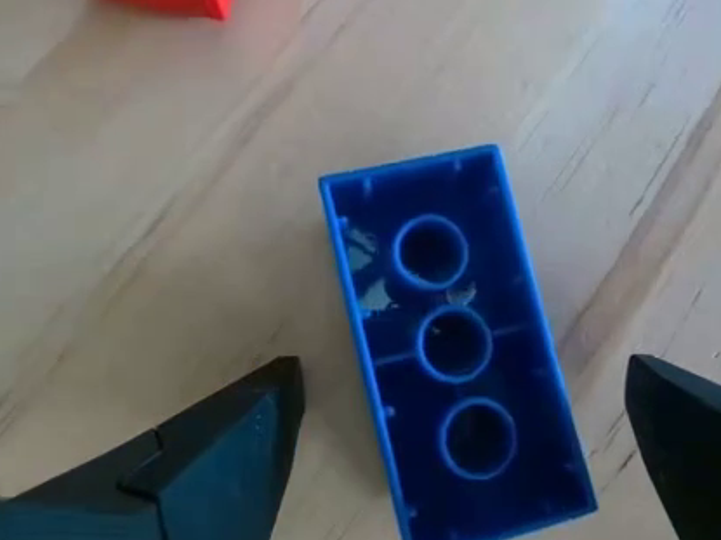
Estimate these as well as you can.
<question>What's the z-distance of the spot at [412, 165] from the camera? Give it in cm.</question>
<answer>9.0</answer>
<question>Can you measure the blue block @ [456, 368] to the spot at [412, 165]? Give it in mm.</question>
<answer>33</answer>
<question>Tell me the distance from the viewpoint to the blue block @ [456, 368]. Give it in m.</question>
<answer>0.089</answer>
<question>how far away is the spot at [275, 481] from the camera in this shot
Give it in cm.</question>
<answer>9.4</answer>
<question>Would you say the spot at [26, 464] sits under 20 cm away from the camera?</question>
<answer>Yep.</answer>
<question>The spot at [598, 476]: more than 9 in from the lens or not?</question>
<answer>Nope.</answer>
